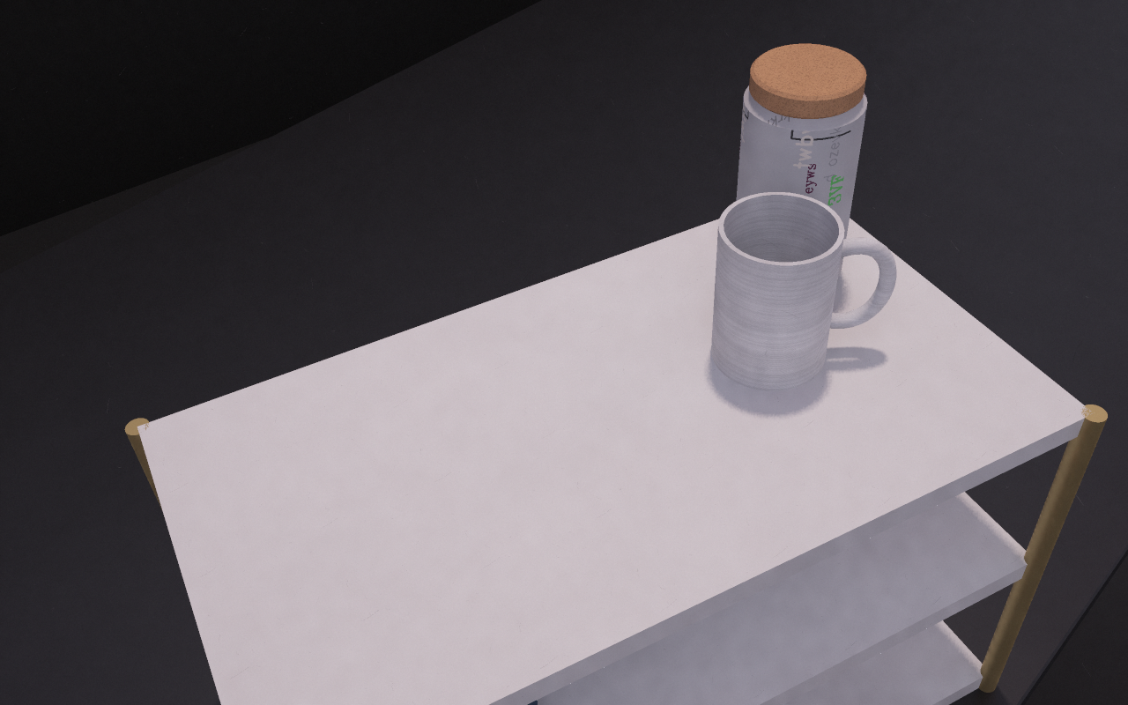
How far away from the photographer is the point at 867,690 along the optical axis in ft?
2.687

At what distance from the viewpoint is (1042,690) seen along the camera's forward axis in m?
1.746

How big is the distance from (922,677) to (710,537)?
1.124 ft

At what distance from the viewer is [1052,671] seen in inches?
69.71

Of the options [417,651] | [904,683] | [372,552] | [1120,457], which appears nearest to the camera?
[417,651]

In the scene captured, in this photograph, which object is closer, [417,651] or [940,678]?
[417,651]

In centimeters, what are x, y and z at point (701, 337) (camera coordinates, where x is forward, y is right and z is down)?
(70.0, 8.8, -1.0)

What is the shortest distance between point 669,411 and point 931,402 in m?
0.156

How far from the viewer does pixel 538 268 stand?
48.91 inches

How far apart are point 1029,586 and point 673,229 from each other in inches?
25.66

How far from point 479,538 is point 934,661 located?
0.432 meters

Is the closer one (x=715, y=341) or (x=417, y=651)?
(x=417, y=651)

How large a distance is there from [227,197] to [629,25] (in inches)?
26.71

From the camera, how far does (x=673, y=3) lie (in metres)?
1.725

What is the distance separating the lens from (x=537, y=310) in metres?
0.728

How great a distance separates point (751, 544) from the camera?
0.578m

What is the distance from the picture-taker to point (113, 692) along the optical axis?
2.846 feet

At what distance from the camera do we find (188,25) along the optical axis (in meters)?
2.814

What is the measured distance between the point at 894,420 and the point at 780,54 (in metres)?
0.230

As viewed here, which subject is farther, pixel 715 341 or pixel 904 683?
pixel 904 683

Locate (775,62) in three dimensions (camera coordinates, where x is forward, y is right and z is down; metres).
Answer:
(0.652, 0.126, -0.174)

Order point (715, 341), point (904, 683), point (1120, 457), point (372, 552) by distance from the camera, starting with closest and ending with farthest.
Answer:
1. point (372, 552)
2. point (715, 341)
3. point (904, 683)
4. point (1120, 457)

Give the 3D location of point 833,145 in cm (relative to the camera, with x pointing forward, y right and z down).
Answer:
(64.0, 15.8, -12.1)
